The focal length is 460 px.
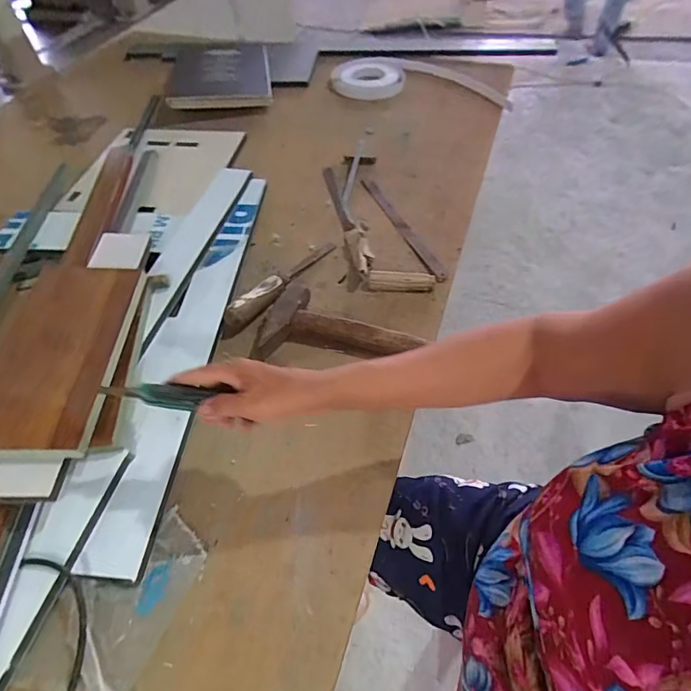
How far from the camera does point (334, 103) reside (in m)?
0.99

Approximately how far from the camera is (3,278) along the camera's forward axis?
0.73 m

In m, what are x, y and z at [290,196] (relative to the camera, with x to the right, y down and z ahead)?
(-0.099, -0.265, 0.828)

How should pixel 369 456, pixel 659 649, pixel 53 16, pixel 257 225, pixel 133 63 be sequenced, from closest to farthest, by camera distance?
pixel 659 649, pixel 369 456, pixel 257 225, pixel 133 63, pixel 53 16

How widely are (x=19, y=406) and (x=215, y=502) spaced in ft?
0.73

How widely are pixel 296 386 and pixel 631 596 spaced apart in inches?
10.70

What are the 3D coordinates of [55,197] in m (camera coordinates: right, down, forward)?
(-0.519, -0.265, 0.830)

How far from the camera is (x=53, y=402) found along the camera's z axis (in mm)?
483

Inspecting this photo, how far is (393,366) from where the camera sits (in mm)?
421

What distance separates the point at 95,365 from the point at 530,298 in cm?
122.0

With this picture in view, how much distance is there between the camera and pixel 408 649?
2.829ft

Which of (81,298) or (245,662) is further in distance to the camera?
(81,298)

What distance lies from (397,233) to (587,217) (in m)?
1.11

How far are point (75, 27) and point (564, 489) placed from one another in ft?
5.77

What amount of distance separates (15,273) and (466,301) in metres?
1.09

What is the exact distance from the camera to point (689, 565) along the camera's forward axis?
8.35 inches

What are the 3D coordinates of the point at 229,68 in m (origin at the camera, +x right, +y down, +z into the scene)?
(-0.269, -0.645, 1.078)

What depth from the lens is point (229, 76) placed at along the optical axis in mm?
1069

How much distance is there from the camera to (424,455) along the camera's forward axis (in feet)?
3.78

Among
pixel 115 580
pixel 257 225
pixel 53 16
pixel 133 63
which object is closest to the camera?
pixel 115 580

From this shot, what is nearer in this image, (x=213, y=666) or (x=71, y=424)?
(x=213, y=666)

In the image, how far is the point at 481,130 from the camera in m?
0.98
